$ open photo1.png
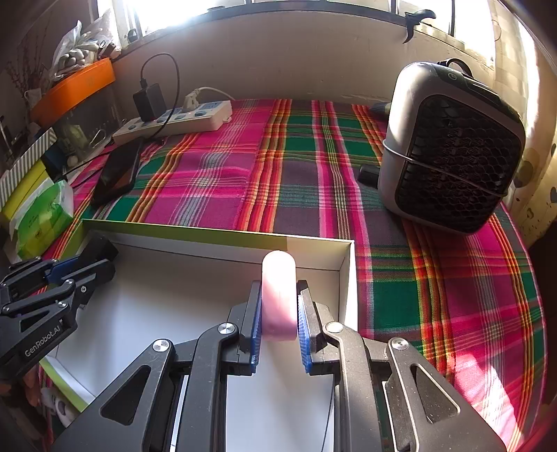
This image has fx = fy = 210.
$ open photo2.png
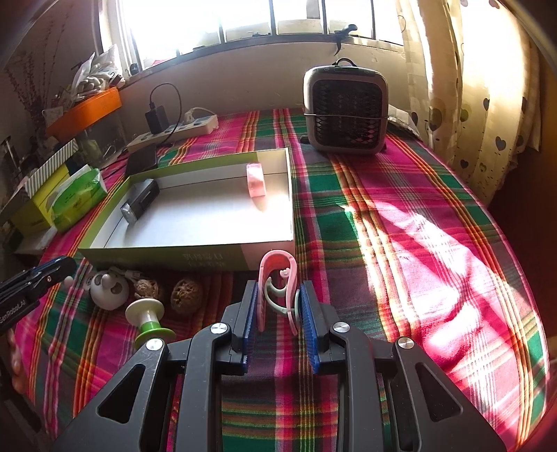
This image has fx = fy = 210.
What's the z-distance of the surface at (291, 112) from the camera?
Somewhere near 47.7cm.
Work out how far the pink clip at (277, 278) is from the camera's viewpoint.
The camera is 12.6cm from the pink clip at (277, 278).
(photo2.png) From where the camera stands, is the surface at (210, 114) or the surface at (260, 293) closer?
Should be the surface at (260, 293).
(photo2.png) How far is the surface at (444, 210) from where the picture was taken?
The depth is 20.0cm.
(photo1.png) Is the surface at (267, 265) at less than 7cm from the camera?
Nope.
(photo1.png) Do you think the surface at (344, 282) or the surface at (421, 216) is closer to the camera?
The closer one is the surface at (344, 282).
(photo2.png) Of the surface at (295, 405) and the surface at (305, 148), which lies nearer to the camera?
Looks like the surface at (295, 405).
